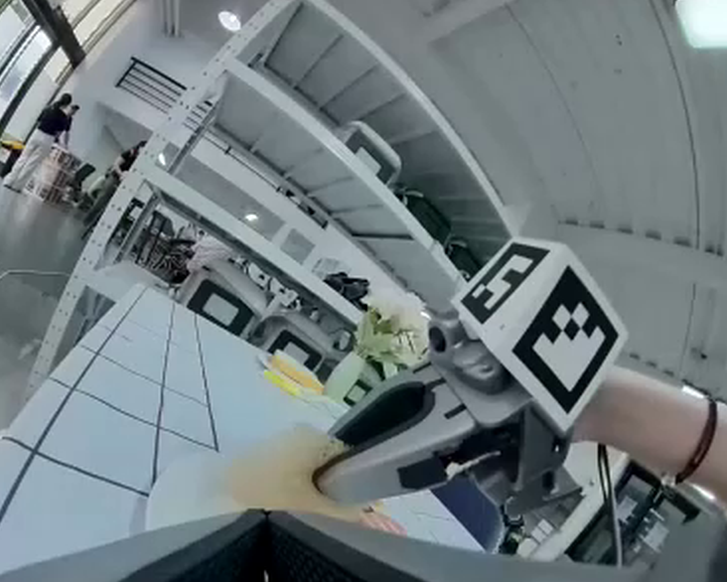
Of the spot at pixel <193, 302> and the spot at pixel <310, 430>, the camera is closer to the spot at pixel <310, 430>.
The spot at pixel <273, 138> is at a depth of 117.7cm.
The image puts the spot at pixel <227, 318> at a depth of 102.4cm.
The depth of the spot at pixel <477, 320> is 16.6cm.
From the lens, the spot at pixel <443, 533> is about 34.8cm away.
